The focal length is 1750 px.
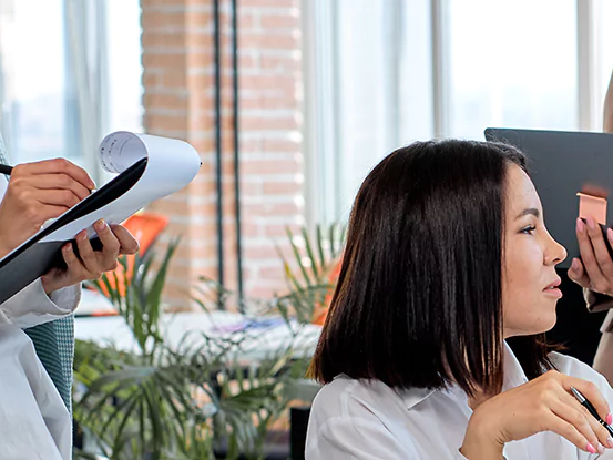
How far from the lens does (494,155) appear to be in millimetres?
2260

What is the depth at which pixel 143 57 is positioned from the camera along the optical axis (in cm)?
734

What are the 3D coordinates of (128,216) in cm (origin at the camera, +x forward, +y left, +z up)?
(219, 22, 2)

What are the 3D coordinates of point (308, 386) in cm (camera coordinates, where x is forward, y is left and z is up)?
(443, -1, -39)

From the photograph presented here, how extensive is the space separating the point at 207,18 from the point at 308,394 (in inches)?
118

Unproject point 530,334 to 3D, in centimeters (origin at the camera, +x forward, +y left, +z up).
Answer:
(231, -30, -14)

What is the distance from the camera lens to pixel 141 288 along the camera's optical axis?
4373 millimetres

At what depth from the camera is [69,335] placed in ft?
8.11

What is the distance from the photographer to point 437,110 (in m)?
7.03

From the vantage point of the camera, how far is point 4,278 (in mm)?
2168

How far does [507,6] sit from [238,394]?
2.70 metres

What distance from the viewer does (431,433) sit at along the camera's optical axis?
87.6 inches

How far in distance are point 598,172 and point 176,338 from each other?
2555 mm

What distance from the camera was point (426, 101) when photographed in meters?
7.12

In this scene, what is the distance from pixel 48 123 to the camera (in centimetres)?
949
